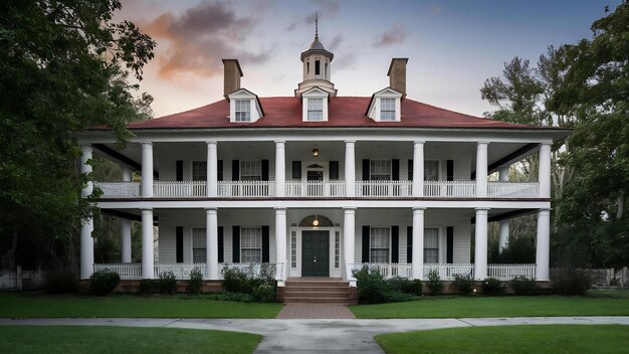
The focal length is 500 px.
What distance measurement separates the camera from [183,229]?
82.9ft

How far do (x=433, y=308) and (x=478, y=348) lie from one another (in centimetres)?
743

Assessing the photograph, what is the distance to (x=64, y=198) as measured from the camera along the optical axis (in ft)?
44.5

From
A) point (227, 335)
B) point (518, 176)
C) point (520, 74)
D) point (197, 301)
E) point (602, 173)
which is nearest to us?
point (227, 335)

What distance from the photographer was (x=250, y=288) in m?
20.3

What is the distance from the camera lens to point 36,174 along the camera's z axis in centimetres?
1267

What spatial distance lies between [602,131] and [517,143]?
11.2 feet

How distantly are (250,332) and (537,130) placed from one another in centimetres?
1578

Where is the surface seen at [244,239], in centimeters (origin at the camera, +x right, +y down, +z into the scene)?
(-352, 317, 2520)

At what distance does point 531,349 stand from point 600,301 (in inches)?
461

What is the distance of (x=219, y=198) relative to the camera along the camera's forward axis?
22.2 m

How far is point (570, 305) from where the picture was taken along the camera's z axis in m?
17.7

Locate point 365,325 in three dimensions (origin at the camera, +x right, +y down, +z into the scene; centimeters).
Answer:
(136, 398, 1343)

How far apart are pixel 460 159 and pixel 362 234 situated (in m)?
6.25

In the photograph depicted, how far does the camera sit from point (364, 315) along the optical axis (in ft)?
51.2

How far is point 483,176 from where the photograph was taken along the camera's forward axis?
22.0 metres

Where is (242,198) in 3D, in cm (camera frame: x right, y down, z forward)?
(-319, 96, 2220)

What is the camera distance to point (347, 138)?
22.0m

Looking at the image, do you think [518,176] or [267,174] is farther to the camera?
[518,176]

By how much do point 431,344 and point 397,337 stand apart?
1.15 m

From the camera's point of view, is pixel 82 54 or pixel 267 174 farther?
pixel 267 174

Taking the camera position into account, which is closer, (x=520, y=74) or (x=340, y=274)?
(x=340, y=274)

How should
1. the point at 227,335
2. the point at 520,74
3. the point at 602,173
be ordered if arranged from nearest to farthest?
the point at 227,335, the point at 602,173, the point at 520,74
